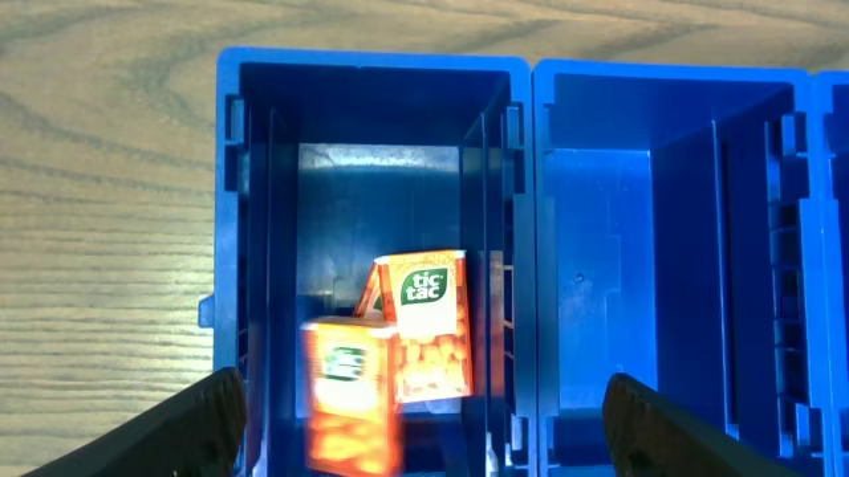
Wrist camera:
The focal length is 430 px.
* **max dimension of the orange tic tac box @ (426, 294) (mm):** 59
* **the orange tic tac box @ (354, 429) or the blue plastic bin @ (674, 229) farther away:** blue plastic bin
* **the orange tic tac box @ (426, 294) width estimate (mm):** 30
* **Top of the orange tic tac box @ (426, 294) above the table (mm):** 38
